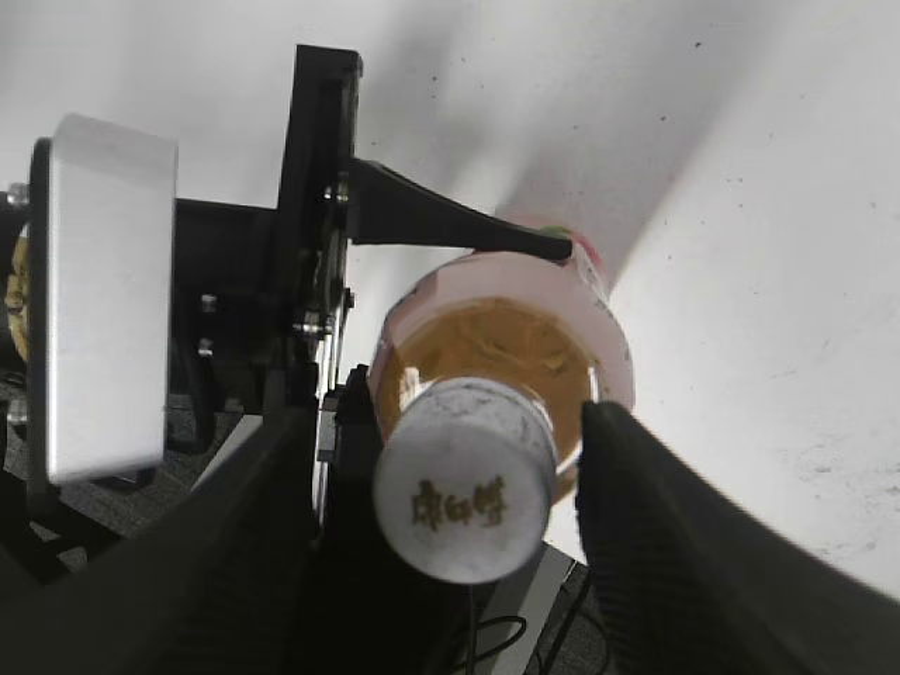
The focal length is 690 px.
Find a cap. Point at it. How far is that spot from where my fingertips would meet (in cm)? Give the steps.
Where the fingertips would meet: at (447, 456), depth ≈ 12.1 cm
Cap: at (464, 485), depth ≈ 10.6 cm
Forward = object depth − fingertip depth = 10.6 − 12.1 = -1.5 cm
Right of the fingertips ≈ 0.3 cm
Down from the fingertips ≈ 0.1 cm
Total distance = √(forward² + right² + down²) = √((-1.5)² + 0.3² + 0.1²) = 1.5 cm
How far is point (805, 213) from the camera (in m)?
0.29
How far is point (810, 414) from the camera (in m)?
0.30
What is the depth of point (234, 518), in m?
0.08
